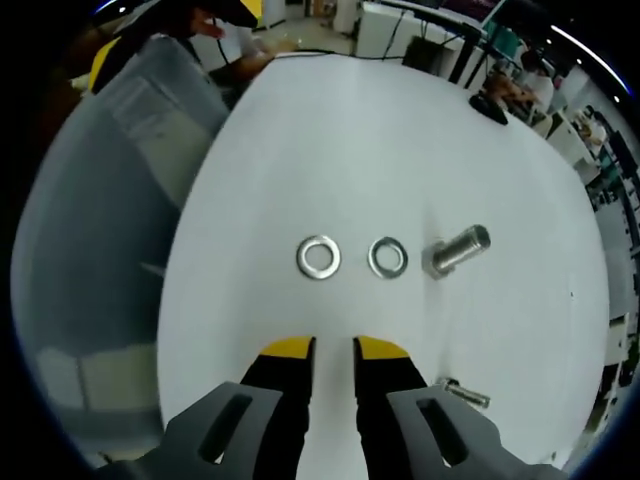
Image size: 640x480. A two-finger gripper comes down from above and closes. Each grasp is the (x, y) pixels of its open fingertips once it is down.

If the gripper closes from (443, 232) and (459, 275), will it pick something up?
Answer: Yes

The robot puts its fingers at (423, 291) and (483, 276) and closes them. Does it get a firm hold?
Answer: No

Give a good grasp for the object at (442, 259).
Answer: [[423, 246], [485, 254]]

